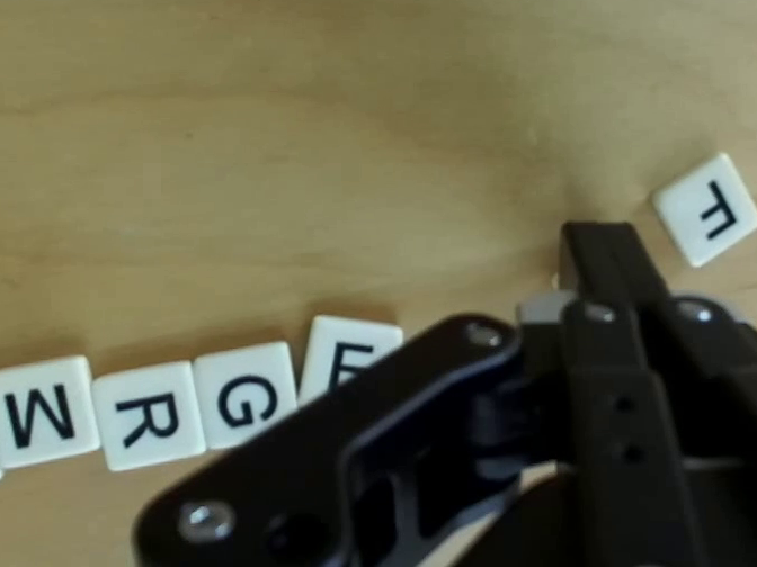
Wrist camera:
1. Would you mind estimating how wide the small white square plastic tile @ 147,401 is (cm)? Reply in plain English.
The real-world width of the small white square plastic tile @ 147,401 is close to 1.9 cm.
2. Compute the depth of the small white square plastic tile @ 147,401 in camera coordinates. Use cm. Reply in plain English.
The scene depth at the small white square plastic tile @ 147,401 is 15.9 cm.
